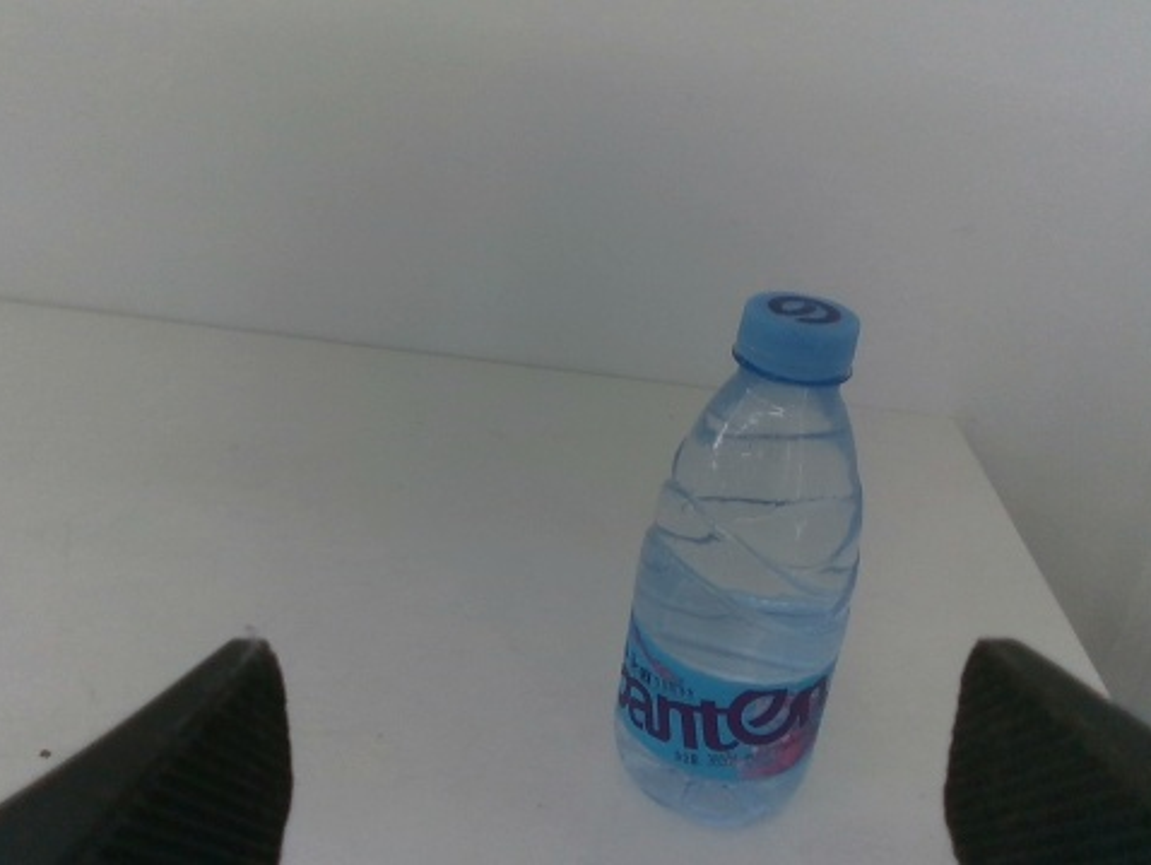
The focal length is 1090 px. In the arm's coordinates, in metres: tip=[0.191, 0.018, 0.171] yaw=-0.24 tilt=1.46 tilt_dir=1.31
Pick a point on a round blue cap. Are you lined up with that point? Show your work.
Round blue cap: at (798, 333)
Going straight down, the gripper lands: below the picture
Error right in the picture ≈ 0.056 m
Error up in the picture ≈ 0.170 m
Picture right, in the arm's axes = (cos(yaw), sin(yaw)) = (cos(-0.24), sin(-0.24)) = (0.971, -0.238)
Picture up, in the arm's axes = (-sin(yaw), cos(yaw)) = (0.238, 0.971)
Move = error right × picture right + error up × picture up = 0.056 × (0.971, -0.238) + 0.170 × (0.238, 0.971) = (0.095, 0.152) m
Target = tip + move = (0.191, 0.018) + (0.095, 0.152) = (0.286, 0.170) m
Distance to move = √(0.095² + 0.152²) = 0.179 m
Lined up (within 0.02 m)? 0.179 ≥ 0.02, so no
